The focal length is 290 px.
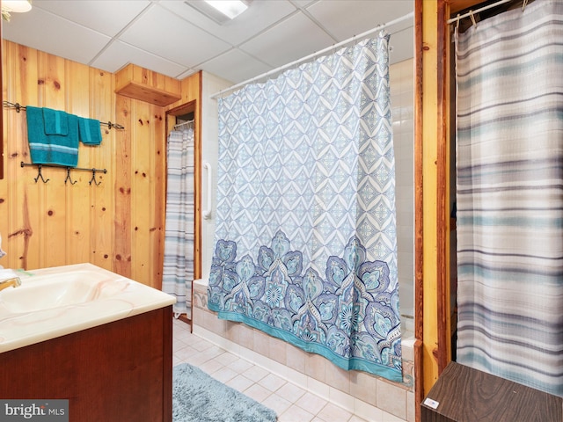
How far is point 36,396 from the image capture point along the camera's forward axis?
0.84m

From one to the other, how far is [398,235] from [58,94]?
9.47 ft

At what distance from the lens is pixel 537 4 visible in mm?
1177

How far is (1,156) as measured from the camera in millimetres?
936

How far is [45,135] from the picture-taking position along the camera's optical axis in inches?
85.3

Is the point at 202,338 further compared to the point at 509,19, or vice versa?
the point at 202,338

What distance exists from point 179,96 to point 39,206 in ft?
4.81

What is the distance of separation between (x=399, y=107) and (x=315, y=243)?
1335 millimetres

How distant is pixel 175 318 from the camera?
9.80 feet

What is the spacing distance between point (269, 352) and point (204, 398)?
0.50m

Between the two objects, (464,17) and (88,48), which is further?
(88,48)

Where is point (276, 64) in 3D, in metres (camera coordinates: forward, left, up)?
(2.39, 0.04, 1.20)

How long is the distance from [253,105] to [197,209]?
1.10 metres

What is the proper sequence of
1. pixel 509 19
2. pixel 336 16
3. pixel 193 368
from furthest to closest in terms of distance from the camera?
1. pixel 193 368
2. pixel 336 16
3. pixel 509 19

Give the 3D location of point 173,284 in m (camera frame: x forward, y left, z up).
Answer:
(2.89, 1.07, -0.73)

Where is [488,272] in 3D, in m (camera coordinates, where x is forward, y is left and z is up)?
(1.28, -0.91, -0.27)

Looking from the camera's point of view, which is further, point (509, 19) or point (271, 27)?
point (271, 27)

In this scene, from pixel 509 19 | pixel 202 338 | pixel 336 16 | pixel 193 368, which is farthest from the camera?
pixel 202 338

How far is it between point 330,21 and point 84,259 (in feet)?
8.50

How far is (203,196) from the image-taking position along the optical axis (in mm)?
2641

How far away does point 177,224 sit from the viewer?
2.88 meters

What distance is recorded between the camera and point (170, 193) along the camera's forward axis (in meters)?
2.88

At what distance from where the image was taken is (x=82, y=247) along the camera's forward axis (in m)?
2.41
